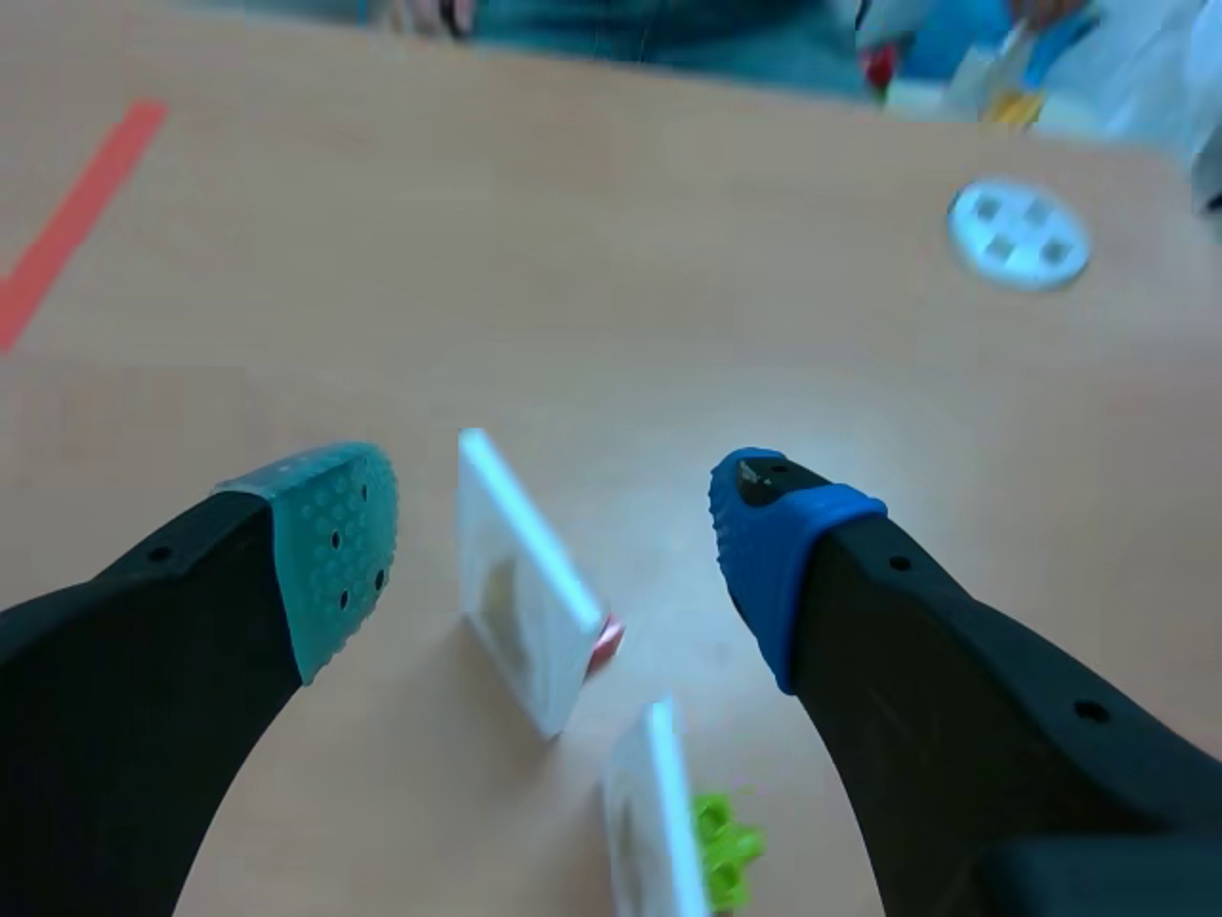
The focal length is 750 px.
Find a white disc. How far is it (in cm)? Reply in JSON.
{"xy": [1016, 234], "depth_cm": 41.7}
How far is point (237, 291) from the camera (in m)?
0.343
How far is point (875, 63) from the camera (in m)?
1.300
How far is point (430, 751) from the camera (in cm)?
25.1
